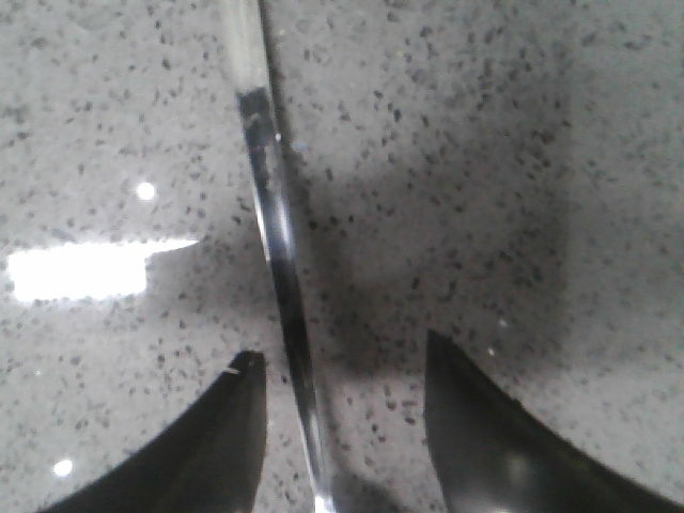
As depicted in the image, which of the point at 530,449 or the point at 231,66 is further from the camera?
the point at 231,66

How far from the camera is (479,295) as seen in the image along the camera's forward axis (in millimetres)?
140

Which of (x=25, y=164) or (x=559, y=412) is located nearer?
(x=25, y=164)

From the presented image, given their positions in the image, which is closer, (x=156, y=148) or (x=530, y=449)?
(x=530, y=449)

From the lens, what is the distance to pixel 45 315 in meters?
0.136

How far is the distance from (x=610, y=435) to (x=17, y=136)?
6.91 inches

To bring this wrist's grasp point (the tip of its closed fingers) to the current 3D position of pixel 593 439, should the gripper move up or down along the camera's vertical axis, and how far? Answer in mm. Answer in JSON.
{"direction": "down", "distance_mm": 24}

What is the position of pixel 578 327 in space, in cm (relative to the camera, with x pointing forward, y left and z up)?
(14.4, -6.5, -2.3)

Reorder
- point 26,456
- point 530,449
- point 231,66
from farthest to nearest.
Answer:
1. point 26,456
2. point 231,66
3. point 530,449

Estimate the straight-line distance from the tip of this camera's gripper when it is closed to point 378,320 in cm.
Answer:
2.8

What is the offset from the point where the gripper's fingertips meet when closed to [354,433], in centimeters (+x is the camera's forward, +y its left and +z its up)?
(3.2, -0.1, -2.1)

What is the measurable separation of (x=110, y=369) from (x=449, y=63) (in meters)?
0.116

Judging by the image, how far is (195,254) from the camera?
13.4 centimetres

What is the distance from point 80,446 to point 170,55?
10.6cm

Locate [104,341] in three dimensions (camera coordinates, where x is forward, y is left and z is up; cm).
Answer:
(13.9, 6.1, -2.5)

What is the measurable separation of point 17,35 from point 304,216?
0.077m

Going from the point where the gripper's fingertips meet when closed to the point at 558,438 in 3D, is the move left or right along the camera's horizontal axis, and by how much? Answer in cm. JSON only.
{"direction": "right", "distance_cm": 2.9}

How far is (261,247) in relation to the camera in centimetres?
13.4

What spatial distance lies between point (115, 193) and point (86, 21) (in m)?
0.039

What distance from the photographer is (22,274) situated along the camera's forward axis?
13.3 cm

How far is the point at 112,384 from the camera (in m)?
0.141

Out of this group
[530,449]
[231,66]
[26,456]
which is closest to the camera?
[530,449]

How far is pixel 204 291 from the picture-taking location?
0.448ft

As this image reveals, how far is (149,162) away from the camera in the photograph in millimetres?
128

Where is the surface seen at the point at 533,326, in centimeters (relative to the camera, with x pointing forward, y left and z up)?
(14.3, -5.3, -2.2)

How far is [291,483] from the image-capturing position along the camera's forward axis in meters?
0.151

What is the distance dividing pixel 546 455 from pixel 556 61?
94mm
